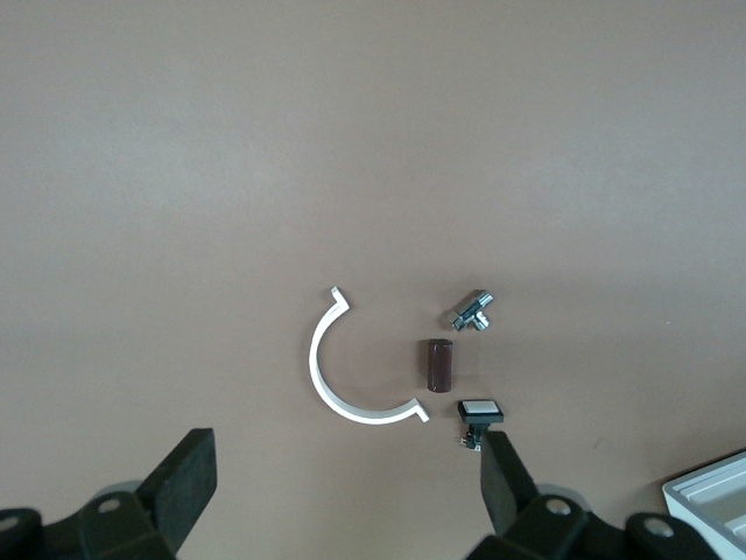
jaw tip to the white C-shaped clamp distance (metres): 0.408
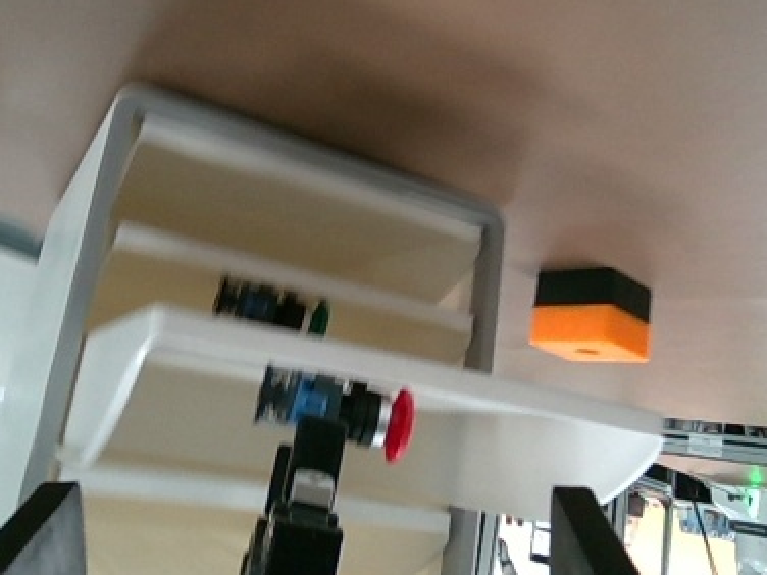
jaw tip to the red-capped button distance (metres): 0.237
